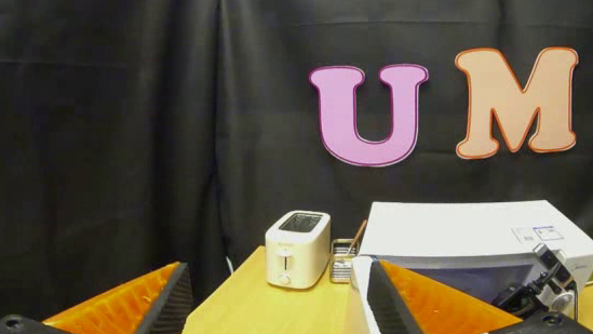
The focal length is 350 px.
From where the picture was taken, point (x=473, y=74) is about 74 cm away.
From where the picture was taken, point (x=42, y=53) is about 46 cm away.
From where the picture was taken, point (x=197, y=116) is about 91 cm away.
From where the picture was taken, point (x=73, y=104) is about 55 cm away.
From where the picture was taken, point (x=40, y=162) is about 49 cm away.
From where the picture was taken, point (x=565, y=232) is about 45 cm away.
